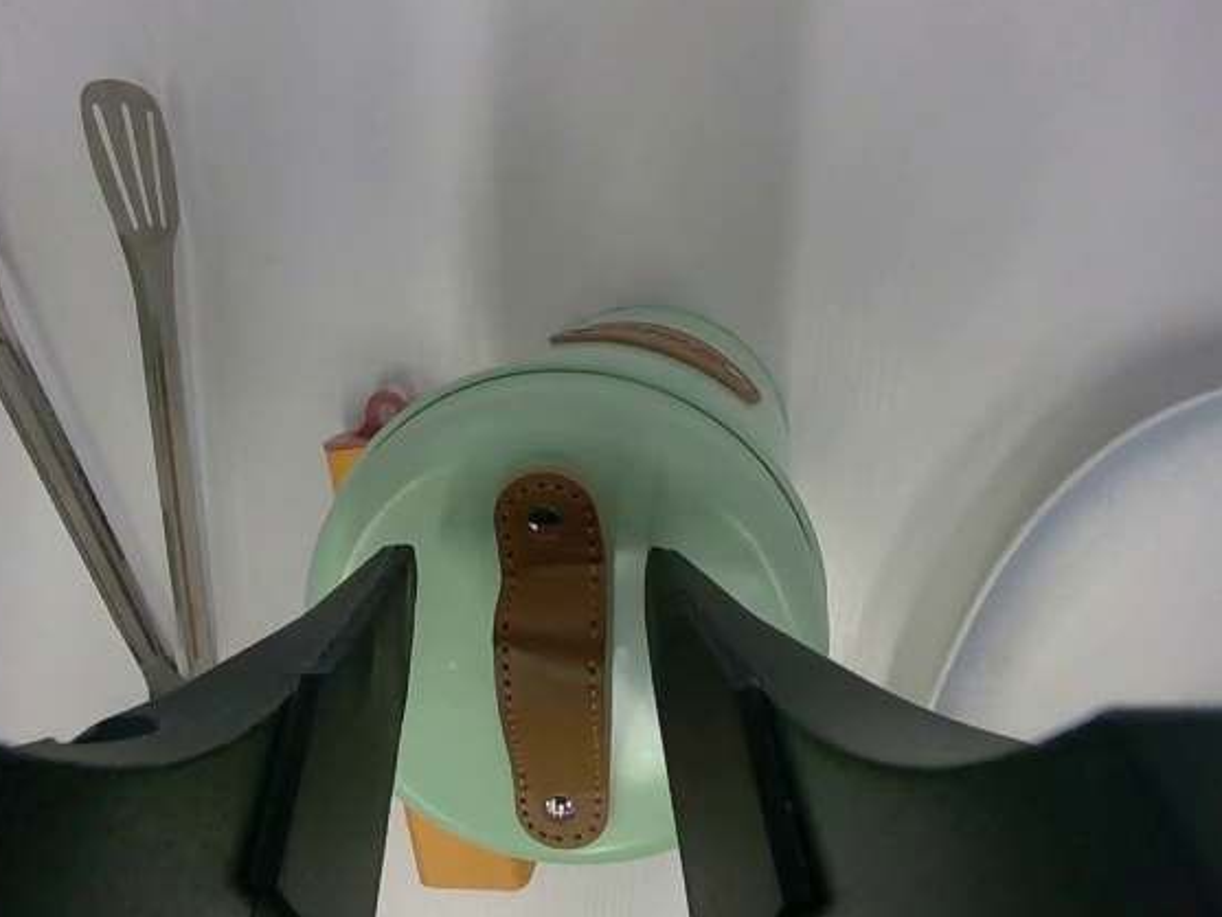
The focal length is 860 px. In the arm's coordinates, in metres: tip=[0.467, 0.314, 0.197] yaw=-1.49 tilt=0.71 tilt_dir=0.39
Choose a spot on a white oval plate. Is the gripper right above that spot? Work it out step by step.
White oval plate: at (1102, 610)
Spot straight below the gripper: (539, 552)
Offset right in the picture ~ 0.154 m
Offset up in the picture ~ -0.066 m
Picture right, in the arm's axes = (cos(yaw), sin(yaw)) = (cos(-1.49), sin(-1.49)) = (0.081, -0.997)
Picture up, in the arm's axes = (-sin(yaw), cos(yaw)) = (0.997, 0.081)
Move = offset right * picture right + offset up * picture up = 0.154 * (0.081, -0.997) + (-0.066) * (0.997, 0.081) = (-0.053, -0.159) m
Goal = tip + move = (0.467, 0.314) + (-0.053, -0.159) = (0.414, 0.155) m
Length of the move = sqrt((-0.053)**2 + (-0.159)**2) = 0.168 m
Lined up (within 0.02 m)? 0.168 >= 0.02, so no
